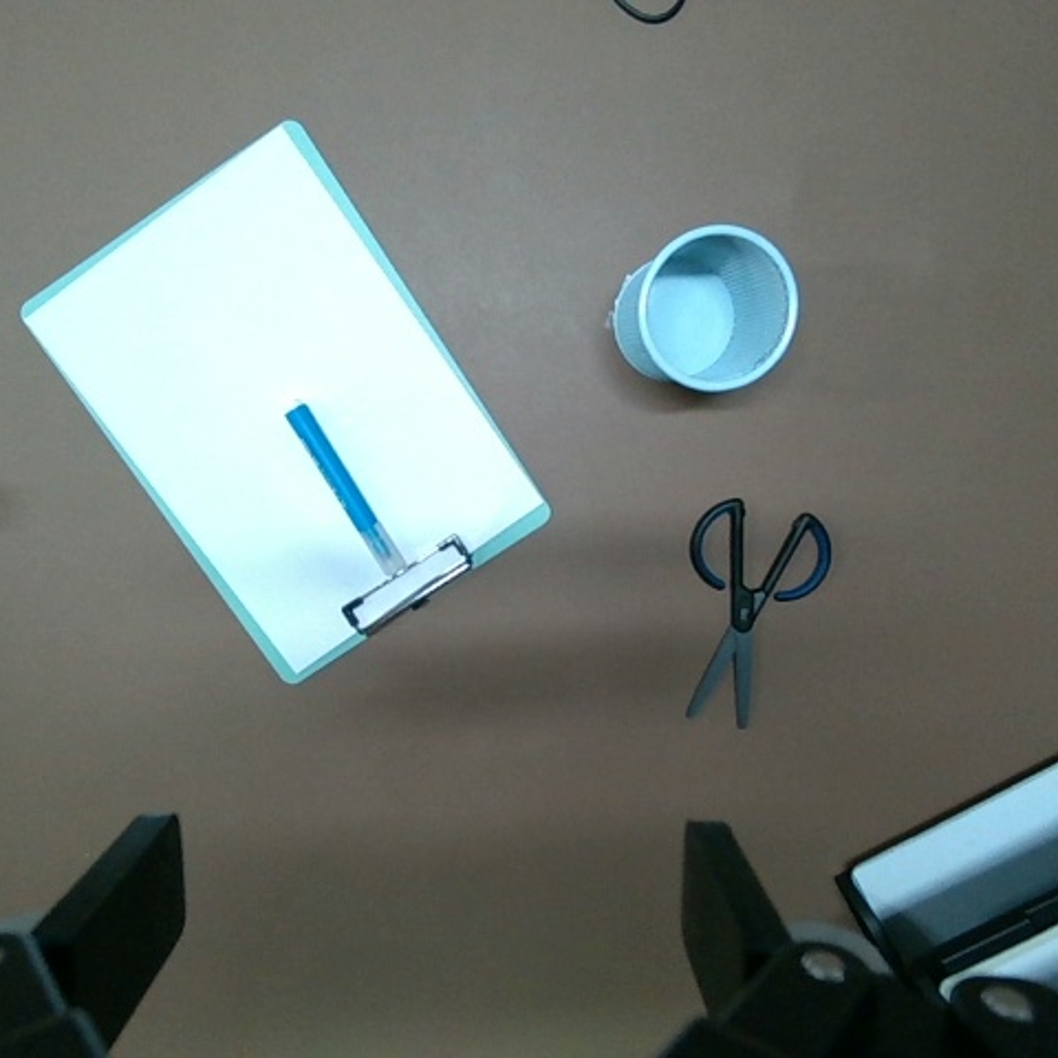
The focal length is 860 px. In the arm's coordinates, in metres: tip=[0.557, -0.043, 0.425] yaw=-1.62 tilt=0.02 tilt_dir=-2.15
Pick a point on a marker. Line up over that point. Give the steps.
Marker: at (340, 490)
Where the gripper would land: (466, 543)
Offset right in the picture ≈ -0.083 m
Offset up in the picture ≈ 0.039 m
Picture right, in the arm's axes = (cos(yaw), sin(yaw)) = (cos(-1.62), sin(-1.62)) = (-0.049, -0.999)
Picture up, in the arm's axes = (-sin(yaw), cos(yaw)) = (0.999, -0.049)
Move = offset right · picture right + offset up · picture up = -0.083 · (-0.049, -0.999) + 0.039 · (0.999, -0.049) = (0.043, 0.081) m
New position = tip + move = (0.557, -0.043) + (0.043, 0.081) = (0.600, 0.038) m
Distance to move = √(0.043² + 0.081²) = 0.092 m
Lined up before the move (within 0.02 m)? 0.092 ≥ 0.02, so no
